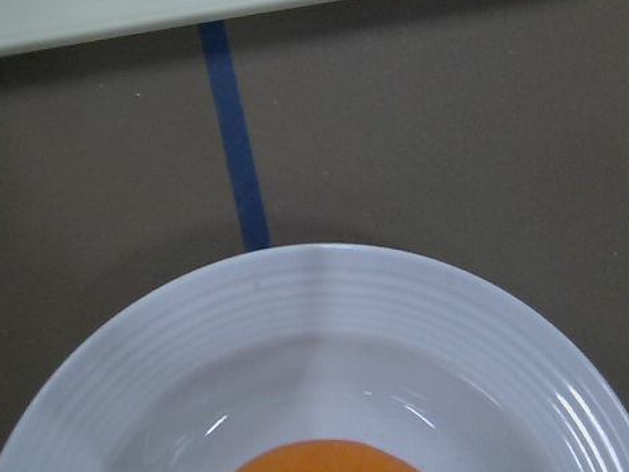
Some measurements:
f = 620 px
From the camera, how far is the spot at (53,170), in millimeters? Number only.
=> 224
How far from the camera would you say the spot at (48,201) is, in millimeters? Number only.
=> 223
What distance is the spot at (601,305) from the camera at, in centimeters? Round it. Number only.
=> 24
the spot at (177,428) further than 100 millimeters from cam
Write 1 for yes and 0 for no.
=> 1
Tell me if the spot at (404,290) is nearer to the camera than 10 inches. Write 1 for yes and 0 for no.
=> 1
